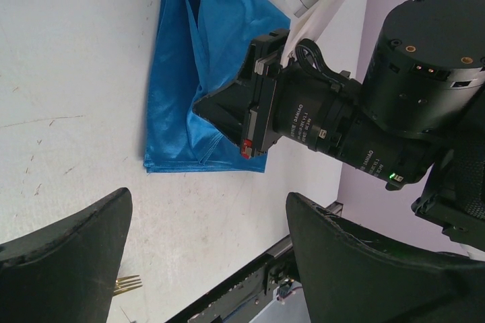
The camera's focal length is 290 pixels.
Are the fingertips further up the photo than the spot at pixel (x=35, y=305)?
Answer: Yes.
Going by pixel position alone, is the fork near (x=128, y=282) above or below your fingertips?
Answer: The fork near (x=128, y=282) appears below the fingertips in the frame.
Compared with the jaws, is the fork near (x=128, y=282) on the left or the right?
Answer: Left.
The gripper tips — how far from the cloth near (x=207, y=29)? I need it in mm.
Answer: 249 millimetres from the fingertips.
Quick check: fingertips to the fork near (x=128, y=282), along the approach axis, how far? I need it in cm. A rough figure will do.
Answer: Still 3 centimetres.
